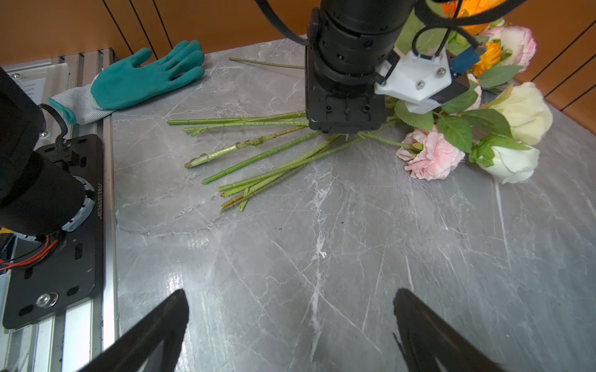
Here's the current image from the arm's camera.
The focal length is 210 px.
Prompt: You're looking through the wrist camera. How would you move to aim straight at the teal glove at column 125, row 84?
Response: The offset is 26.4 cm to the left and 6.9 cm up.

Prompt: How deep is the teal glove at column 125, row 84 relative to the fingertips, in the gripper's pointing direction?
Response: 29.1 cm.

